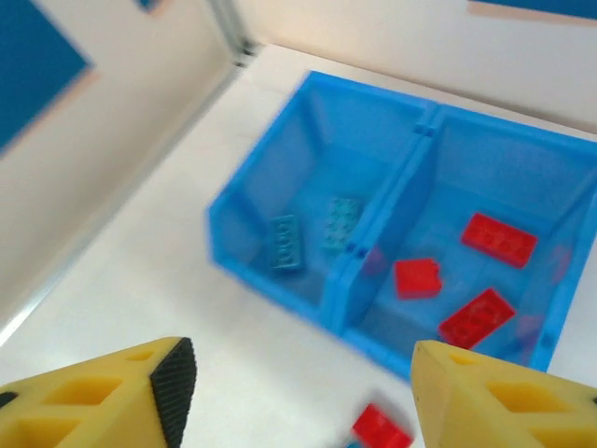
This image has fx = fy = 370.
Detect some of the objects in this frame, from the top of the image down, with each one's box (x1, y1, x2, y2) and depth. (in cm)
1. blue plastic bin: [209, 73, 437, 327]; 48.1 cm
2. blue plastic bin: [332, 106, 597, 378]; 34.9 cm
3. teal toy brick: [322, 197, 363, 252]; 42.4 cm
4. red toy brick: [462, 213, 537, 268]; 36.4 cm
5. teal toy brick: [271, 215, 303, 271]; 42.5 cm
6. red toy brick: [395, 259, 442, 299]; 36.0 cm
7. red toy brick: [439, 288, 515, 349]; 34.1 cm

